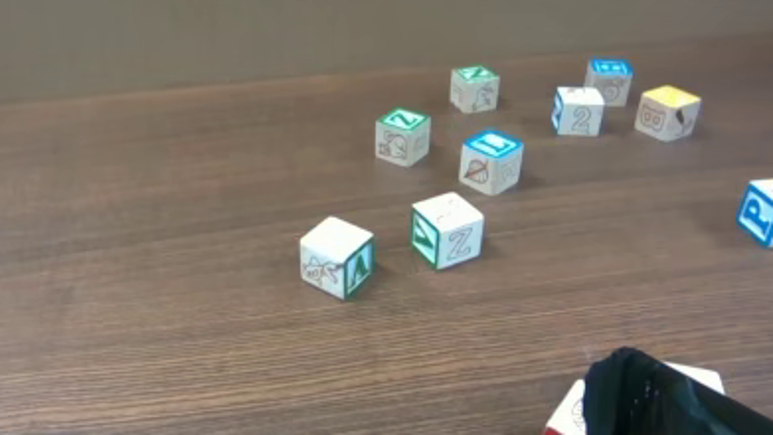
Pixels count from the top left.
If the robot finishes with the airplane cube at (447, 224) and moves on to the small wooden cube at (669, 111), is its sideways motion in the image to the right or left?
=> right
Suppose the picture is mirrored top-to-bottom. Is the small wooden cube at (669, 111) then to the right or left of the airplane cube at (447, 224)?
=> right
